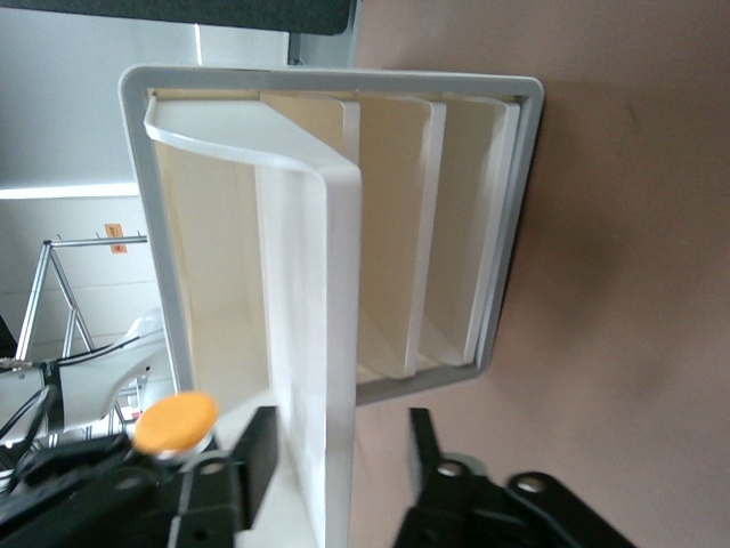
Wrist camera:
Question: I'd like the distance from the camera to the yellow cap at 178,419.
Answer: About 208 millimetres

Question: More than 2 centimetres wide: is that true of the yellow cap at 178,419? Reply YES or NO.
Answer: YES

